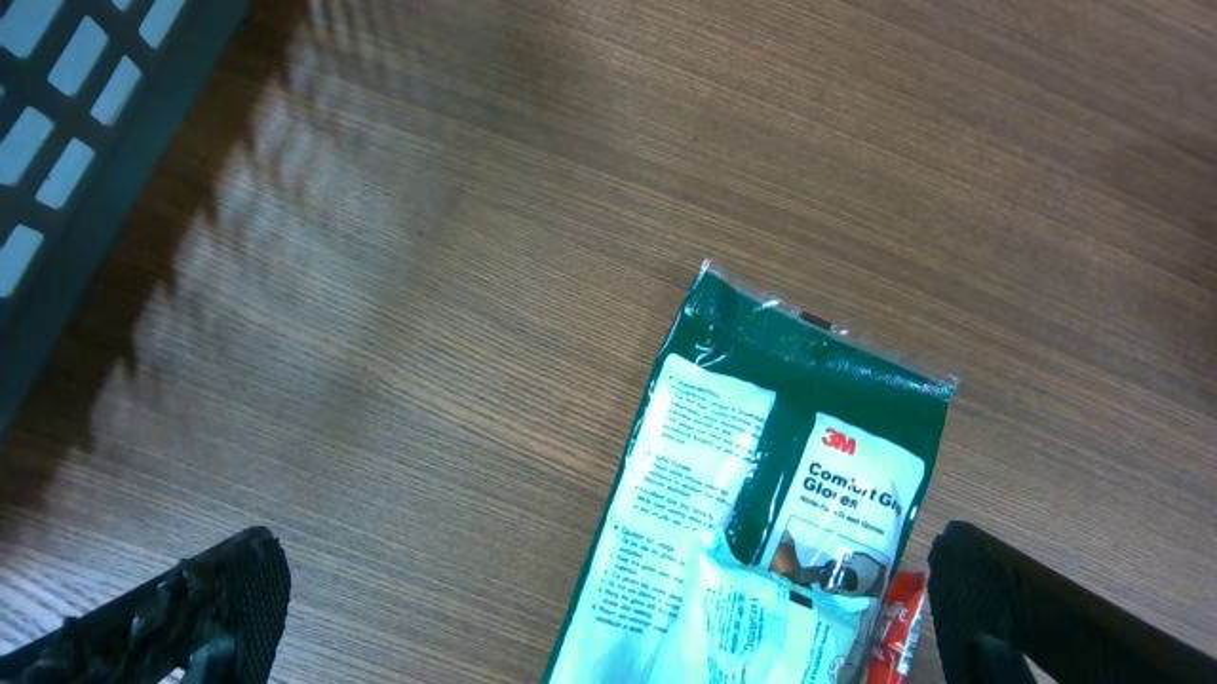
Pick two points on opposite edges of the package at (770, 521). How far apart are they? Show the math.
Physical size ≈ 12.8 cm
Endpoints: (620, 469), (896, 565)
Size in pixels = √((896 - 620)² + (565 - 469)²) = 292 px
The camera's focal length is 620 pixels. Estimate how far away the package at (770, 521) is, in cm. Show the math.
Distance = focal length · physical size / size in pixels = 620 · 12.8 / 292 = 27.2 cm
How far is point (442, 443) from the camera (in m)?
0.272
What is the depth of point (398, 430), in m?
0.271
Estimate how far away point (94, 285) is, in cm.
27.0
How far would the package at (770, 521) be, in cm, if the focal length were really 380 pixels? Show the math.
Distance = focal length · physical size / size in pixels = 380 · 12.8 / 292 = 16.7 cm
